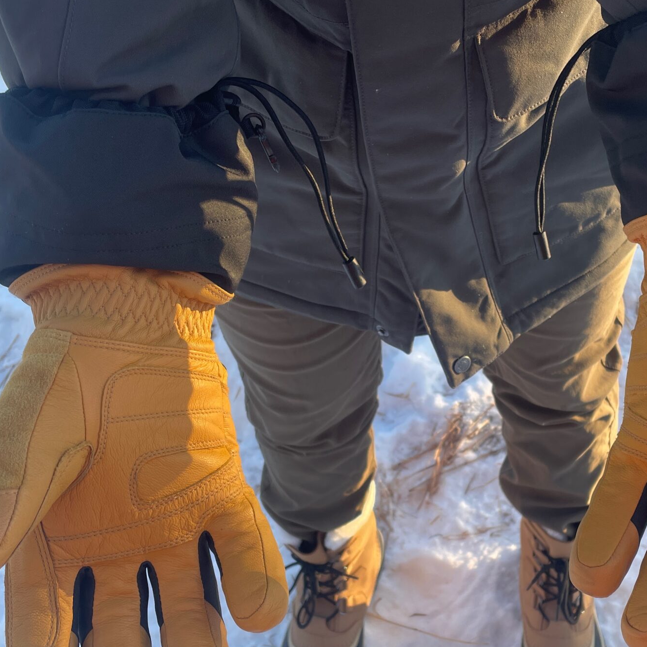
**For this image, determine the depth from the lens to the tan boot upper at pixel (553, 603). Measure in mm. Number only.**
862

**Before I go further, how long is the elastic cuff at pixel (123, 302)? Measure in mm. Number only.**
126

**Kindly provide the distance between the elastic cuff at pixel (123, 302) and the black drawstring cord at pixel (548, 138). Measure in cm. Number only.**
28.5

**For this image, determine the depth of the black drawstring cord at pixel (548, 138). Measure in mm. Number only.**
566

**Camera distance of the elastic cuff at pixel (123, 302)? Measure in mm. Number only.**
507

